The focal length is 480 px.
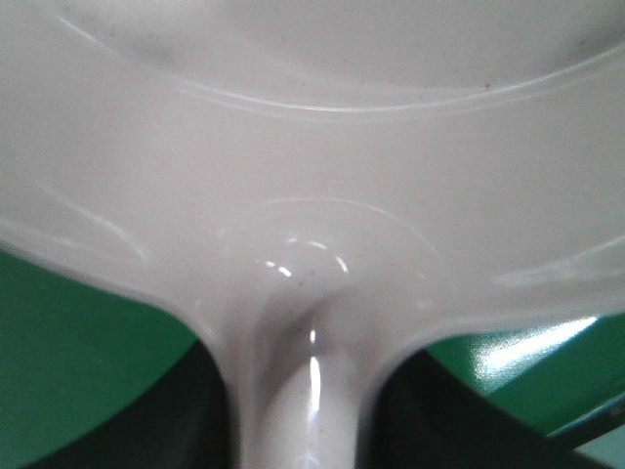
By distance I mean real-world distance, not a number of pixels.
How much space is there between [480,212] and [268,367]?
0.059 m

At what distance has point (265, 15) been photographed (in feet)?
0.365

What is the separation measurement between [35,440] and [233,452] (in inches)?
11.47

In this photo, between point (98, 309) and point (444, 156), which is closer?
point (444, 156)

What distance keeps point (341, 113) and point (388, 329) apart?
5.3cm

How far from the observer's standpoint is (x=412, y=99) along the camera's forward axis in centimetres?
11.7

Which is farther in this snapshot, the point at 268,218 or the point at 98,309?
the point at 98,309

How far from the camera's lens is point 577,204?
10.8 cm

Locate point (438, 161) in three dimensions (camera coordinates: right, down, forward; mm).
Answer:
(33, -12, 115)

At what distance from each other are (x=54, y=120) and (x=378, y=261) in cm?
8.1

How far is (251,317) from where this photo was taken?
0.102 metres

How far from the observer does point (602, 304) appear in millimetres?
144

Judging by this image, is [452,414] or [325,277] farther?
[325,277]

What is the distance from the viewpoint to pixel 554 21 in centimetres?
10.6

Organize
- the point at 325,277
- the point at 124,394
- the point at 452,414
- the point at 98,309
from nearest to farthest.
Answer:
the point at 452,414 < the point at 325,277 < the point at 98,309 < the point at 124,394

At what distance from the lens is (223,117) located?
0.391 feet

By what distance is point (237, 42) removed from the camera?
0.114 m

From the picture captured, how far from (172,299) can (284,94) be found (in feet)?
0.208

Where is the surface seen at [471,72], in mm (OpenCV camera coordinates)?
(41, -33, 114)

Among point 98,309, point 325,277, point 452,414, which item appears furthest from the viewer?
point 98,309

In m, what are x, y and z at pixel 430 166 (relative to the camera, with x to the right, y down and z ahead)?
(0.031, -0.011, 0.115)

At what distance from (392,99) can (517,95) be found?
29 mm

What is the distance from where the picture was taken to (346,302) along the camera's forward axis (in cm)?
10.4
